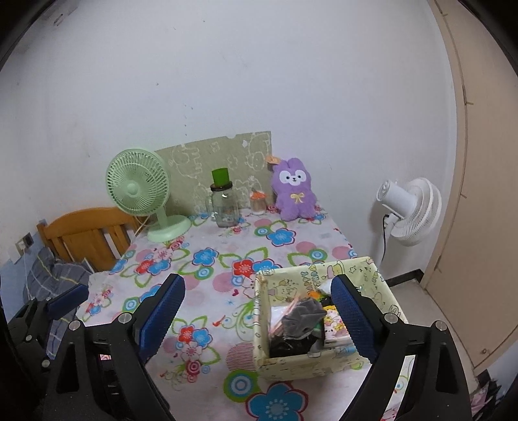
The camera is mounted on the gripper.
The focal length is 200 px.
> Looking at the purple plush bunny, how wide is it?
Roughly 12.5 cm.
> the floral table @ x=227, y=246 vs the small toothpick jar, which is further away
The small toothpick jar.
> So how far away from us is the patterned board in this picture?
Roughly 69.4 cm.
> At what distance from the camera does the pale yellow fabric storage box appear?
Roughly 24.5 cm.
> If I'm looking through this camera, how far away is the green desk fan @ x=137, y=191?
Roughly 48.3 cm.
